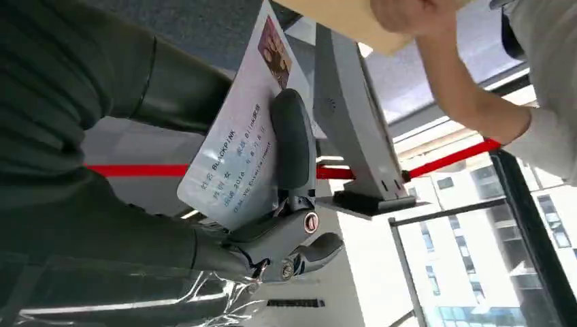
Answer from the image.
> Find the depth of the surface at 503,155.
279cm.
